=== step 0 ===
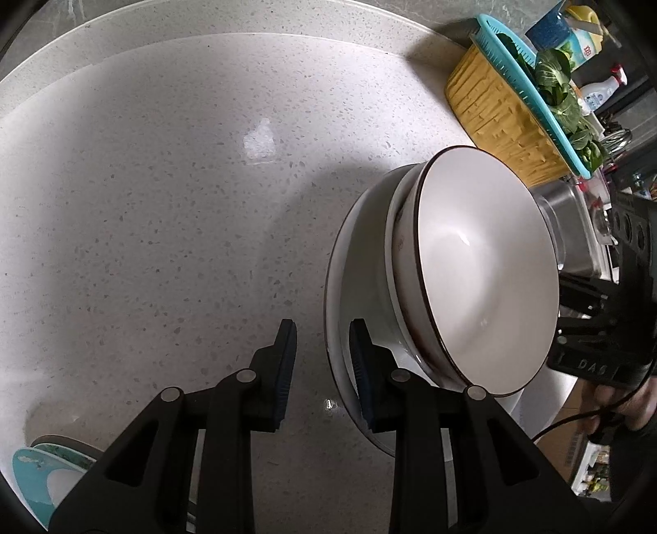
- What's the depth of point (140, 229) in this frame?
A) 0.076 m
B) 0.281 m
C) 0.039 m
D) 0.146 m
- D
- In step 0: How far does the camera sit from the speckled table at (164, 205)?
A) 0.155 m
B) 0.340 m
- A
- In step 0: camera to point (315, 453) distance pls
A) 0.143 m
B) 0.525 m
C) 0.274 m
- A
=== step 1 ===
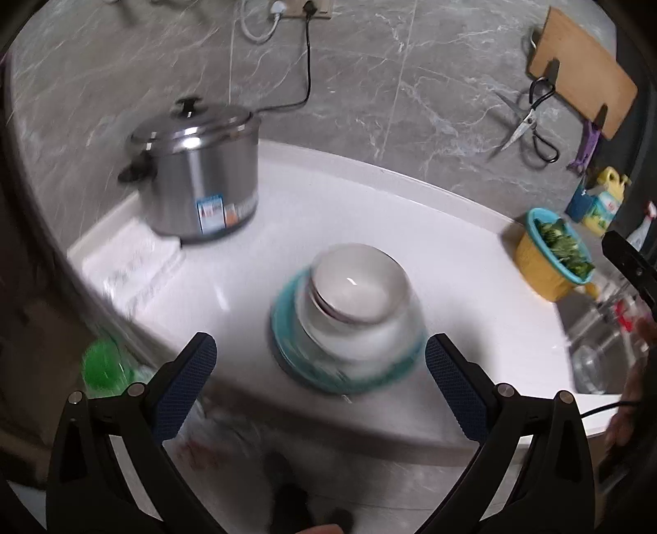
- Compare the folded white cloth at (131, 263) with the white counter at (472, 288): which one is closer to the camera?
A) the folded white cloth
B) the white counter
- A
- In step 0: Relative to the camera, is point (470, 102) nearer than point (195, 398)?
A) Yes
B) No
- B
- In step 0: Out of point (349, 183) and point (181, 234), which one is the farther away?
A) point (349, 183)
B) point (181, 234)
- A
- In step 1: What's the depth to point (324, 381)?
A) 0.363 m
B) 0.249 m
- B
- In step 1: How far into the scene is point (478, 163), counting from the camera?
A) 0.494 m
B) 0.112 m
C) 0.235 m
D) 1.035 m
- A
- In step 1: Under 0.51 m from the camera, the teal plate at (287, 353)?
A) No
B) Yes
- B
